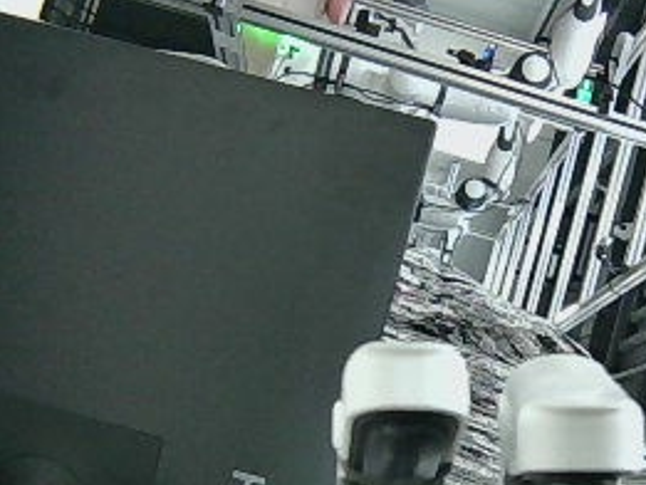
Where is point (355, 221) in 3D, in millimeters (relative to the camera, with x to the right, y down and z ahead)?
(18, -11, 636)

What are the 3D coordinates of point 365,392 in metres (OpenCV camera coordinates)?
(0.007, 0.025, 0.191)

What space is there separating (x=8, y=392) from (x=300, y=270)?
0.572ft

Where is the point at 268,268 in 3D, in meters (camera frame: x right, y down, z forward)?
(-0.029, 0.015, 0.637)

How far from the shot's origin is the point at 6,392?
0.648 m

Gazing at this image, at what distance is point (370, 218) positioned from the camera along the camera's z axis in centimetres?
63.6

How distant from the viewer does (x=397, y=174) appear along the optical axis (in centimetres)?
63.8

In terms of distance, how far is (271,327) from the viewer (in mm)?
632

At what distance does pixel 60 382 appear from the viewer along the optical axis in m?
0.643

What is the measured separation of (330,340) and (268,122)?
0.125 meters

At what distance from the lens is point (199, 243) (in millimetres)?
644

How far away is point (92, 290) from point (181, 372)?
6.7cm

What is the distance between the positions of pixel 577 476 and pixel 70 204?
1.647 feet

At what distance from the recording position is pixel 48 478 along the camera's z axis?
0.637m

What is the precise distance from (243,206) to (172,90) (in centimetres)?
7.6

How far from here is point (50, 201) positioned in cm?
66.0

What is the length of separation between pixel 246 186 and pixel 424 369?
0.461 meters

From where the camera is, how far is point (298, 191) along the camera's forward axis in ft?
2.105
